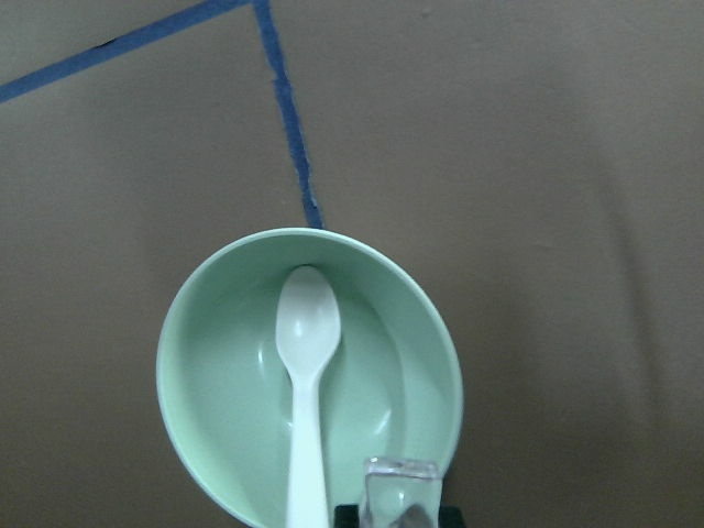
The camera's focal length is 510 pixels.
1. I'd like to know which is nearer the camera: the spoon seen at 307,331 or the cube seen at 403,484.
The cube
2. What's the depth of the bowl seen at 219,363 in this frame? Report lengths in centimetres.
25.7 centimetres
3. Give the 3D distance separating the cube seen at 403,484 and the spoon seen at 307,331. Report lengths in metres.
0.113 metres
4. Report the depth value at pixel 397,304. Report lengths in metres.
0.240 metres
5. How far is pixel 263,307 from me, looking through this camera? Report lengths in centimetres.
26.3 centimetres
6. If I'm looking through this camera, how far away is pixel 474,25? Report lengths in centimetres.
24.2 centimetres
